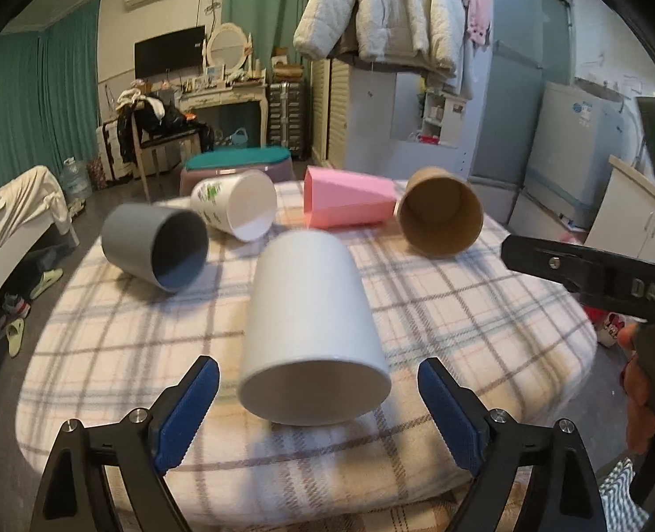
| range to the grey cup located at (152, 244) | 169 millimeters |
| line length the plaid-covered table located at (461, 319) to the brown paper cup located at (443, 213) | 159 millimeters |
| depth reading for point (421, 425) | 132 millimeters |
| nearest pick (the plain white cup located at (313, 328), the white printed cup located at (235, 204)) | the plain white cup |
| point (291, 209) depth value | 335 millimeters |
| the brown paper cup located at (443, 213) distance to camera | 312 millimeters |
